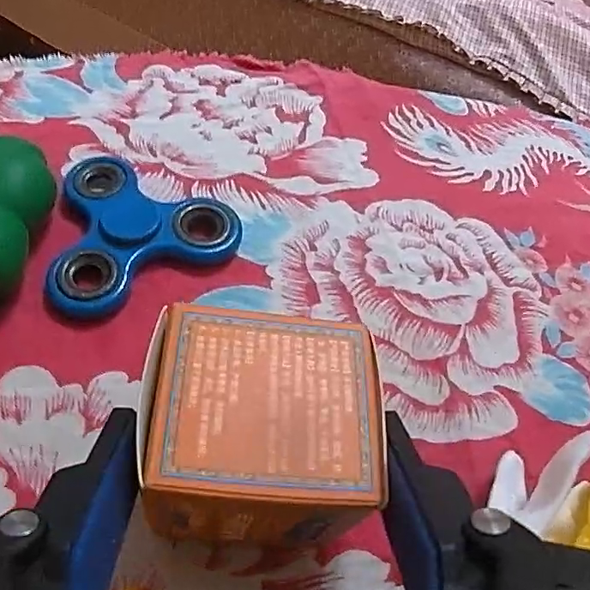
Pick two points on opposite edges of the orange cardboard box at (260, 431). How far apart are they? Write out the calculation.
Actual size ≈ 5.0 cm
Edges: (143, 418), (385, 445)
Apparent size = √((385 - 143)² + (445 - 418)²) = 244 px
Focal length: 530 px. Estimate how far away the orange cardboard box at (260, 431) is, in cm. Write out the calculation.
Depth = focal length × actual size / apparent size = 530 × 5.0 / 244 = 10.9 cm
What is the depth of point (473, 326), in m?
0.19
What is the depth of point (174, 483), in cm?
9.3
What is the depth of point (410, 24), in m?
0.58
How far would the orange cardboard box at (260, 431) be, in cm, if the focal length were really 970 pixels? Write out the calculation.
Depth = focal length × actual size / apparent size = 970 × 5.0 / 244 = 19.9 cm
